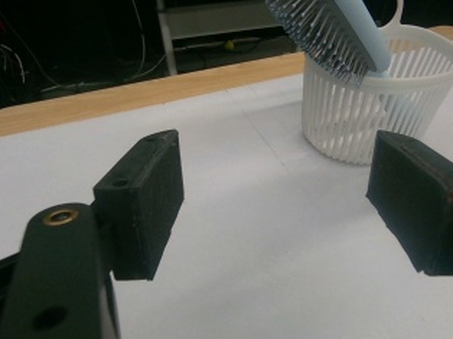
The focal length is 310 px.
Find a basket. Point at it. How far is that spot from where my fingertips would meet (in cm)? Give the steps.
Where the fingertips would meet: pixel (275, 159), depth ≈ 10.8 cm
Basket: pixel (349, 110), depth ≈ 25.9 cm
Forward = object depth − fingertip depth = 25.9 − 10.8 = 15.1 cm
Right of the fingertips ≈ 6.8 cm
Down from the fingertips ≈ -4.8 cm
Straight-line distance = √(forward² + right² + down²) = √(15.1² + 6.8² + (-4.8)²) = 17.2 cm
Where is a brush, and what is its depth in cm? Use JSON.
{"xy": [329, 26], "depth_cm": 19.4}
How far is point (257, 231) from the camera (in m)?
0.25
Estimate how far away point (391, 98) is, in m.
0.24
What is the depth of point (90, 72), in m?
1.53
